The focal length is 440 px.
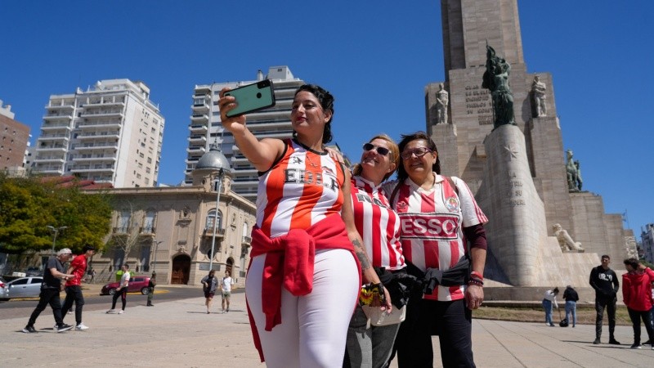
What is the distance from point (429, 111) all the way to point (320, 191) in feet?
95.4

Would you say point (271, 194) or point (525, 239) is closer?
point (271, 194)

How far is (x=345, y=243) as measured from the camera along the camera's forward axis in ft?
7.24

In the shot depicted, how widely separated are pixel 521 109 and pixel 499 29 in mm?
6190

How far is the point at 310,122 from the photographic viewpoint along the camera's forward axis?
2510 millimetres

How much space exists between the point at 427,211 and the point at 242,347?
458cm

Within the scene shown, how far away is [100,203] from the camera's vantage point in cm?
4256

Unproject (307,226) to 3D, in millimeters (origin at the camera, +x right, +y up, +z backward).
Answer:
(-93, -205, -2139)

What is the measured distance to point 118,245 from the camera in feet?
151

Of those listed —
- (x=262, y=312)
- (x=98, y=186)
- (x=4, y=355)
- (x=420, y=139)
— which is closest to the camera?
(x=262, y=312)

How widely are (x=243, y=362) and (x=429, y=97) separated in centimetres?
2756

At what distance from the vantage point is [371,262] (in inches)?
111

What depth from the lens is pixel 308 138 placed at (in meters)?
2.53

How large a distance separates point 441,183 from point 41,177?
4909cm

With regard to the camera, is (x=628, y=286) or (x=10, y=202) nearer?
(x=628, y=286)

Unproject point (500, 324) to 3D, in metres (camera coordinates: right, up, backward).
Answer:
(4.94, -3.99, -12.51)

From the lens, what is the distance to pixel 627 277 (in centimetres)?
841

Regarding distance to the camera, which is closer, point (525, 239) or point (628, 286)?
point (628, 286)

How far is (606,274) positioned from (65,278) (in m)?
10.6

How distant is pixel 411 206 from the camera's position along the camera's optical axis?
320 cm

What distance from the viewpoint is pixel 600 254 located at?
81.4ft

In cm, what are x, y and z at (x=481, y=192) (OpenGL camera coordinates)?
(773, -43, -2195)

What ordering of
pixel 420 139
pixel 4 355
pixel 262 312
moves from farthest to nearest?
pixel 4 355 > pixel 420 139 > pixel 262 312
